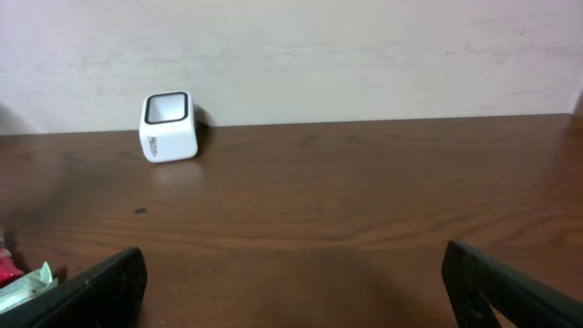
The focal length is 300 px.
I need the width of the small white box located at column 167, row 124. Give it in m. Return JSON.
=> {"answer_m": 0.085}
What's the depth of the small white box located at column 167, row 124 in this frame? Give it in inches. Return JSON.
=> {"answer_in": 18.5}
